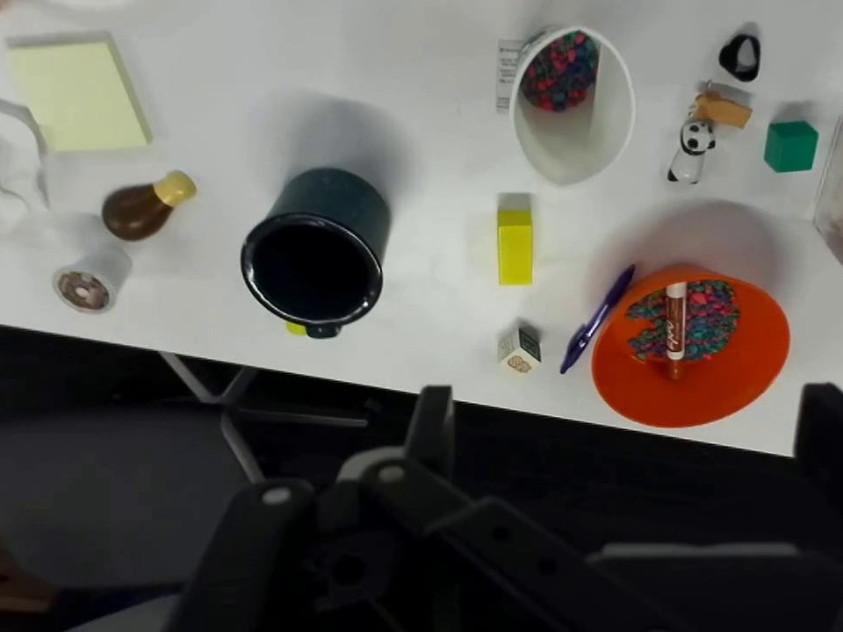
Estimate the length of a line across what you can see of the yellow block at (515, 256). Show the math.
Physical size ~ 6.4 cm
Edges: (515, 211), (515, 284)
Apparent size = 284 - 211 = 73 px
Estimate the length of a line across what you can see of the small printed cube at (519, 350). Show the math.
Physical size ~ 4.4 cm
Edges: (519, 327), (519, 372)
Apparent size = 372 - 327 = 45 px
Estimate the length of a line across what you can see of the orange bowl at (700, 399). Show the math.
Physical size ~ 16.3 cm
Edges: (605, 324), (774, 380)
Apparent size = sqrt((774 - 605)**2 + (380 - 324)**2) = 178 px
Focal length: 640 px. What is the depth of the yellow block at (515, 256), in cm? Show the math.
Depth = focal length * physical size / apparent size = 640 * 6.4 / 73 = 56.1 cm
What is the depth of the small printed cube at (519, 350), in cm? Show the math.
Depth = focal length * physical size / apparent size = 640 * 4.4 / 45 = 62.6 cm
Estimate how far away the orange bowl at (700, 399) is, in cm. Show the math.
Depth = focal length * physical size / apparent size = 640 * 16.3 / 178 = 58.6 cm
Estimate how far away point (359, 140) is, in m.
0.51
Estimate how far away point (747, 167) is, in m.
0.53
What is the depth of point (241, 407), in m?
1.49
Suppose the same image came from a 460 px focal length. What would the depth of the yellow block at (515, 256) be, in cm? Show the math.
Depth = focal length * physical size / apparent size = 460 * 6.4 / 73 = 40.3 cm
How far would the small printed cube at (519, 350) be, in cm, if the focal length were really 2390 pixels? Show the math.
Depth = focal length * physical size / apparent size = 2390 * 4.4 / 45 = 233.7 cm
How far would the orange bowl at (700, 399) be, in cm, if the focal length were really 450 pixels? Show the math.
Depth = focal length * physical size / apparent size = 450 * 16.3 / 178 = 41.2 cm
